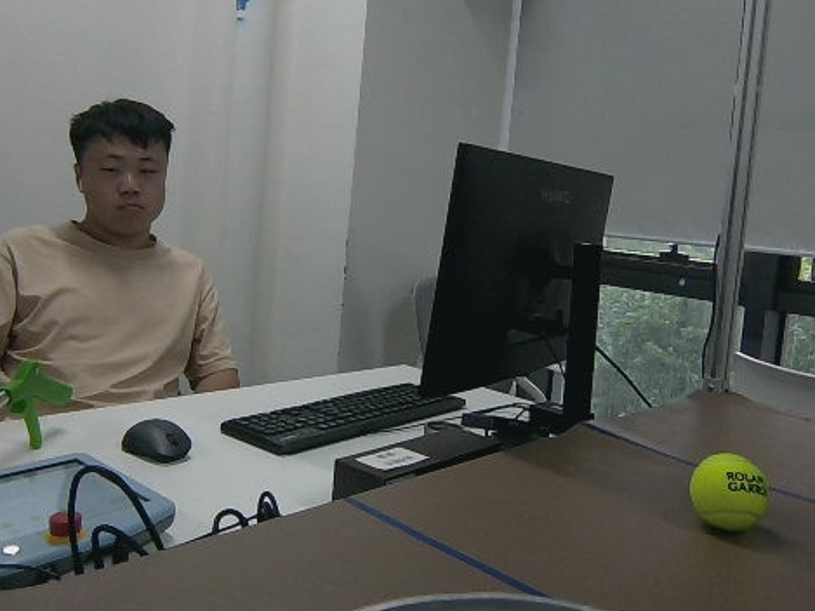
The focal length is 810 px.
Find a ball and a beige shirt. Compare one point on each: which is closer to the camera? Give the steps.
Ball: at (730, 492), depth ≈ 71.1 cm
Beige shirt: at (117, 320), depth ≈ 160.9 cm
Comparison: 71.1 < 160.9
Answer: ball
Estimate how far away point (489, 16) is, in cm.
273.3
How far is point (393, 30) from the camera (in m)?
2.408
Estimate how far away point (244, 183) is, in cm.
252.5
